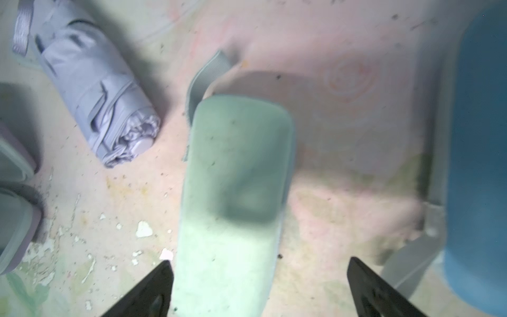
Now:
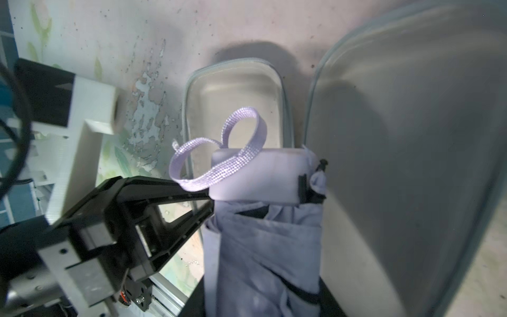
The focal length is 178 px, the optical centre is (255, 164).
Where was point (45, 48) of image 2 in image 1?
out of view
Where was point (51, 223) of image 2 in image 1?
out of view
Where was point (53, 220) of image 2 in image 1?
out of view
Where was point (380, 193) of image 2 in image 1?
hidden
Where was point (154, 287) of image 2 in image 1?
out of view
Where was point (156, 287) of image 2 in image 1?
out of view
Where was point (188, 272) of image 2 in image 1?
out of view
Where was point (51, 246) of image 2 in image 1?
out of view
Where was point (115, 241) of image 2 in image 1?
out of view
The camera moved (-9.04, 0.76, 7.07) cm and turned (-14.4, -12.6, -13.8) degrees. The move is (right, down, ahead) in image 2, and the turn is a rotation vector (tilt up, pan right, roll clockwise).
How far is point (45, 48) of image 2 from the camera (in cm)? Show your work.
Same point in image 1: out of view, so can't triangulate
Depth by eye ≈ 27.6 cm
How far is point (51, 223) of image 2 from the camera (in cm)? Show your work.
Same point in image 1: out of view, so can't triangulate
Depth by eye ≈ 10.5 cm
